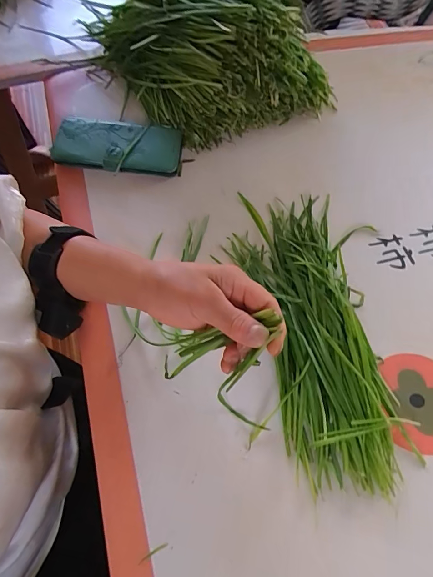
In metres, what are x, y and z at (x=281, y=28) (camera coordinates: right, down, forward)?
(0.076, -0.303, 0.424)

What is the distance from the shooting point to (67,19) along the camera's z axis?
2.043ft

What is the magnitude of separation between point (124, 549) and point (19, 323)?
0.204 meters

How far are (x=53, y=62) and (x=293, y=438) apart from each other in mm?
622

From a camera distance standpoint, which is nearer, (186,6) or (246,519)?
(246,519)

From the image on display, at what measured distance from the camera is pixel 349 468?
32.1 centimetres

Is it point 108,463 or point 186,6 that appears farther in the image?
point 186,6

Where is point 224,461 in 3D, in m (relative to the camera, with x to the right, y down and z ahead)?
(0.008, 0.156, 0.327)

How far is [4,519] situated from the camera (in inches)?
9.94

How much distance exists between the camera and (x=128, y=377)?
1.171 ft

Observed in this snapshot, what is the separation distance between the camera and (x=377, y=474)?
0.316 metres

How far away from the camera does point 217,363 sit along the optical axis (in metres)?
0.362

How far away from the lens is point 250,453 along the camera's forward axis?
33.0 cm

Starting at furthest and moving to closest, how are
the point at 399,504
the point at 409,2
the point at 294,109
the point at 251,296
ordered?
the point at 409,2
the point at 294,109
the point at 399,504
the point at 251,296

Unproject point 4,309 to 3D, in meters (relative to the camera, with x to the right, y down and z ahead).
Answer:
(-0.172, 0.017, 0.295)

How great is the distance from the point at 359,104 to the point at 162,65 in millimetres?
302

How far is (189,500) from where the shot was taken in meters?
0.311

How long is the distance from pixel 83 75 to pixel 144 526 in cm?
59.3

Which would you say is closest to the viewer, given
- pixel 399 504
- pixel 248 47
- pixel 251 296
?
pixel 251 296

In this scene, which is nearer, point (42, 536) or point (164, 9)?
point (42, 536)

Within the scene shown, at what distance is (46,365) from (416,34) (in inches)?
32.07

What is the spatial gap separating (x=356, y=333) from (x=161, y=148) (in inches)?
12.73

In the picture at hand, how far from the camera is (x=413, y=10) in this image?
0.975m
